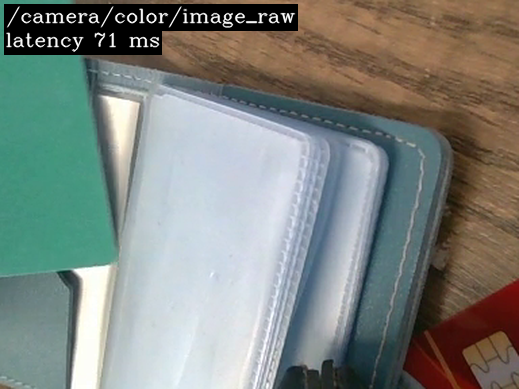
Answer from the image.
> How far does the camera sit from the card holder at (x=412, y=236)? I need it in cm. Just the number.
8.2
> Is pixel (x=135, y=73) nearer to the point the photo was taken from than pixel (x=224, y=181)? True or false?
False.
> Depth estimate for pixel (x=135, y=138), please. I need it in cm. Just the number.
13.7
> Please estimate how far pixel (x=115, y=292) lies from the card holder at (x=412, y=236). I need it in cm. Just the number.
8.1
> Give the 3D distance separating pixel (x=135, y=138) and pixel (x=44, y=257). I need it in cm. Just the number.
4.0
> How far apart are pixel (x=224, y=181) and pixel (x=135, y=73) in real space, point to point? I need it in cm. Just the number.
5.0
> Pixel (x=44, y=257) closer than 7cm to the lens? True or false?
False.
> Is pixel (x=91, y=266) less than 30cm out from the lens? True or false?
True.
